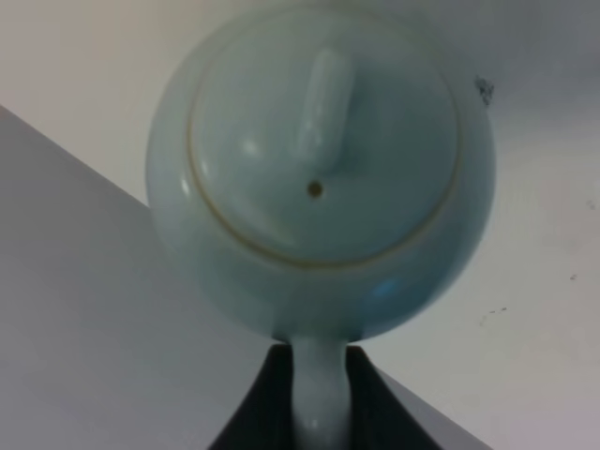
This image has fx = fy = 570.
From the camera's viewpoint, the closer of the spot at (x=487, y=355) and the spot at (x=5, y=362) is the spot at (x=487, y=355).
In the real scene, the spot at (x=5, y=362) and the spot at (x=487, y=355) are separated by 33 centimetres, point to point.
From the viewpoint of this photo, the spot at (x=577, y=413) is 33 centimetres away.
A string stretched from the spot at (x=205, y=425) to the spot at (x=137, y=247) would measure 15 centimetres.
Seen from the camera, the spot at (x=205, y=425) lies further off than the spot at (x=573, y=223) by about 20 centimetres.
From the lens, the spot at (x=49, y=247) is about 39 centimetres away.
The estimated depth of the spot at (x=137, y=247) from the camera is 37 centimetres.
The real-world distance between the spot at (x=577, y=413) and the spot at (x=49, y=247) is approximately 35 centimetres.
